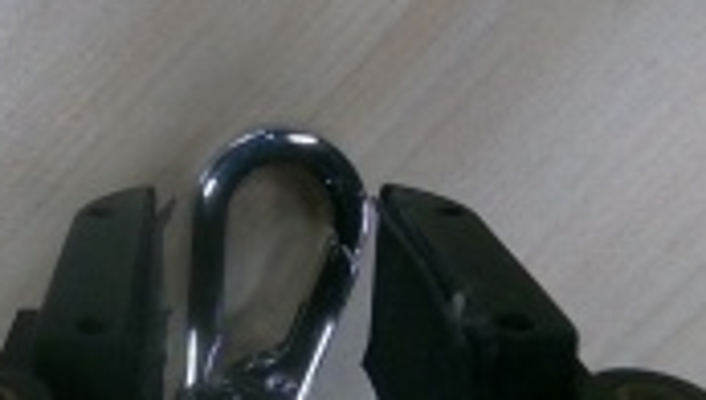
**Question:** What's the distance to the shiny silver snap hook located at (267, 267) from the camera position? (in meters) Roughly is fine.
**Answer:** 0.11m

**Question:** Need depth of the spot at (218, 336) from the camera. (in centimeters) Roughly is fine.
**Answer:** 10cm

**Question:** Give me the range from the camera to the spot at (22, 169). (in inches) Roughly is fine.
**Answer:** 4in

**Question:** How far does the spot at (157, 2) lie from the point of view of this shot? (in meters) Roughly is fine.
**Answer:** 0.11m

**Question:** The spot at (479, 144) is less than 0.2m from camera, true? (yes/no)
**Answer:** yes

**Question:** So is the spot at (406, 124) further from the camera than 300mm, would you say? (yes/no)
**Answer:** no

